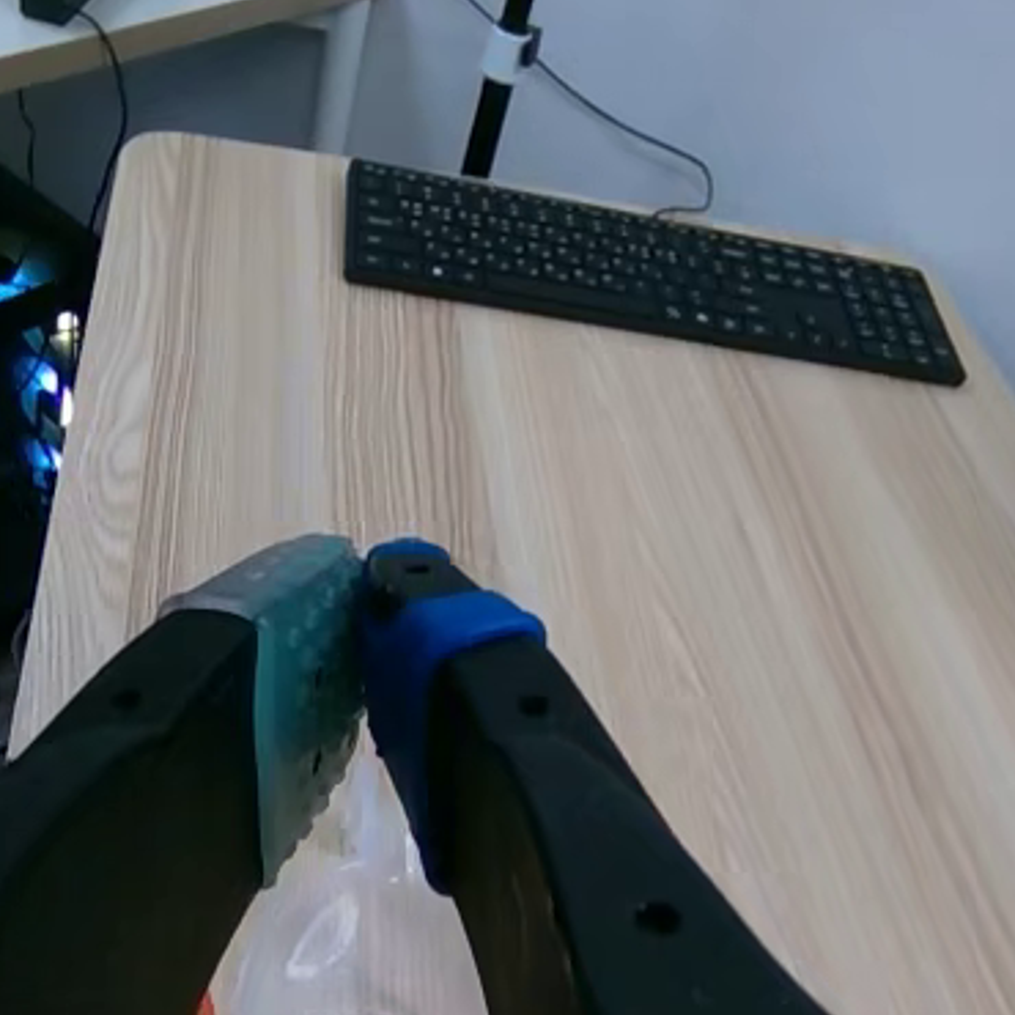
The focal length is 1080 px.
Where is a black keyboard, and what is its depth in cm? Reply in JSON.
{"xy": [445, 237], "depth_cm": 65.1}
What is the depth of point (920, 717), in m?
0.502
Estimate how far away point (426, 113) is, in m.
0.995
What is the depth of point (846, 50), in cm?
76.1
